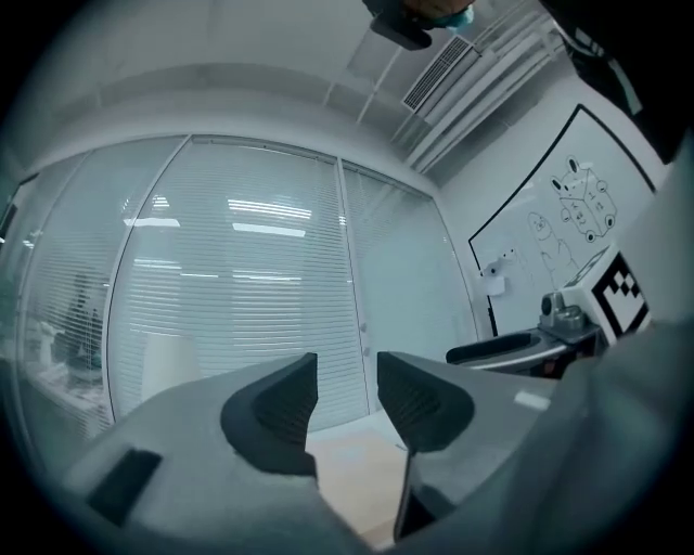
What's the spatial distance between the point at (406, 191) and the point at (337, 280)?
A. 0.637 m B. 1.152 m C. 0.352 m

B.

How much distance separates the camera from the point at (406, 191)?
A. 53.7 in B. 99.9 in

A.

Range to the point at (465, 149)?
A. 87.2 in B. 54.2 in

B.

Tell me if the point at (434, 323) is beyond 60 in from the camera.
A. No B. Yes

A.

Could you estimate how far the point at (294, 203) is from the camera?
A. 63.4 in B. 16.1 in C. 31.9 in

C.

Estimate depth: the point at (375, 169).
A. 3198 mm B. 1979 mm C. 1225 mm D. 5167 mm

C.

